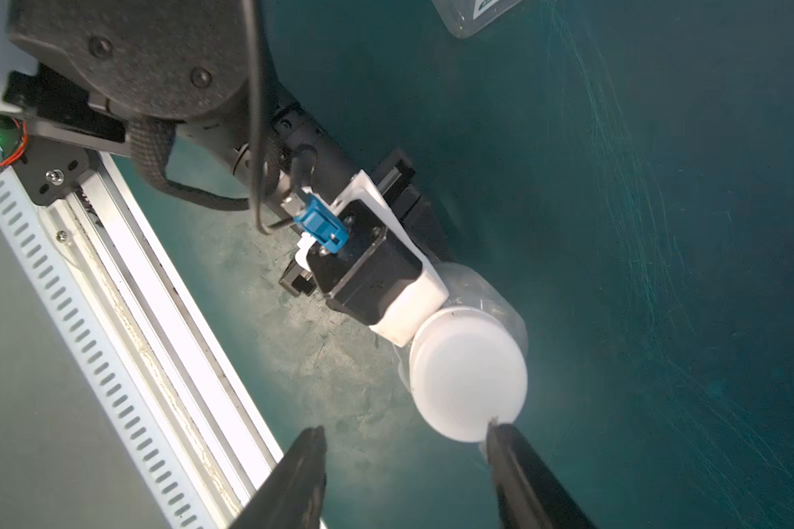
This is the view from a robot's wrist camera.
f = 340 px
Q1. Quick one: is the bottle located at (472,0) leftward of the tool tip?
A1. no

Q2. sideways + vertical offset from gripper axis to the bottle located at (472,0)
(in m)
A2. 0.047 meters to the right; 0.133 meters up

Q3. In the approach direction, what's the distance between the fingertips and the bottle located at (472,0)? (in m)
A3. 0.221 meters

